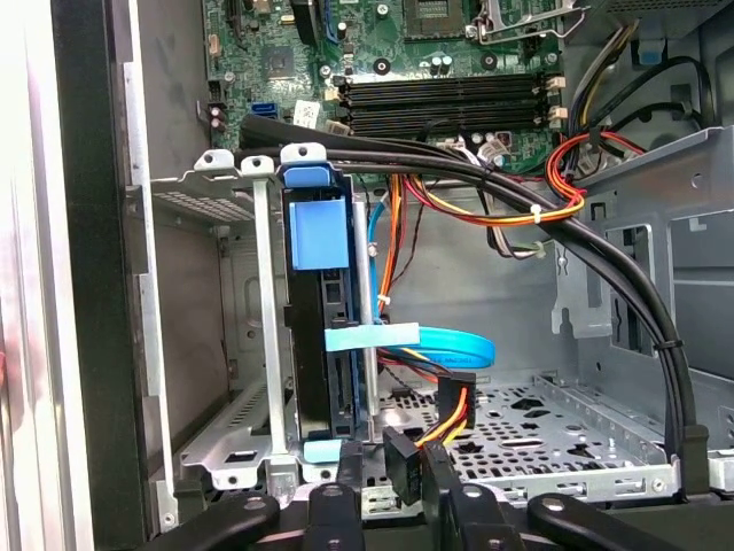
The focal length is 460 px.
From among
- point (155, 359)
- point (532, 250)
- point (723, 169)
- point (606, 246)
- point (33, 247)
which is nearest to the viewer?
point (155, 359)

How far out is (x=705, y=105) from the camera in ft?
1.030

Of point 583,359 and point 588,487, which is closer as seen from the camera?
point 588,487

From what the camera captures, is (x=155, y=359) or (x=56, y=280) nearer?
(x=155, y=359)

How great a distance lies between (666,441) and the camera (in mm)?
197

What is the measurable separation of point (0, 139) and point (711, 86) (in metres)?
0.512

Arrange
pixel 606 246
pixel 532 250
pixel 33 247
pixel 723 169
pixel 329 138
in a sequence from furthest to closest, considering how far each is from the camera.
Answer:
1. pixel 33 247
2. pixel 532 250
3. pixel 329 138
4. pixel 606 246
5. pixel 723 169

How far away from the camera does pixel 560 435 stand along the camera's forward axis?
0.231 m

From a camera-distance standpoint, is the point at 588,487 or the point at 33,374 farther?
the point at 33,374

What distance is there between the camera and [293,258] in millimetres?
173

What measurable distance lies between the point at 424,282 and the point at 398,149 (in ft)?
0.377

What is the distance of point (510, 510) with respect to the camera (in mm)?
114

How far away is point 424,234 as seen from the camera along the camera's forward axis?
0.335m

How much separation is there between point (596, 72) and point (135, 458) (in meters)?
0.342

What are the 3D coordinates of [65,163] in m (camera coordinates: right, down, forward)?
(-0.104, -0.040, 0.155)

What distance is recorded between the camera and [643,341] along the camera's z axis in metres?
0.320

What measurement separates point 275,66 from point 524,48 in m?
0.173

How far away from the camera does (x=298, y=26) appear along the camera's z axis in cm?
27.0

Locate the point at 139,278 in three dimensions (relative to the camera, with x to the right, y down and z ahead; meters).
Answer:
(-0.082, -0.001, 0.163)

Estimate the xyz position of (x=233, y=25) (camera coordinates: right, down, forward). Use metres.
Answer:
(-0.089, -0.170, 0.299)

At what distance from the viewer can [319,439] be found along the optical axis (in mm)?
179

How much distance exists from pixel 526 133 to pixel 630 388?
0.179 m
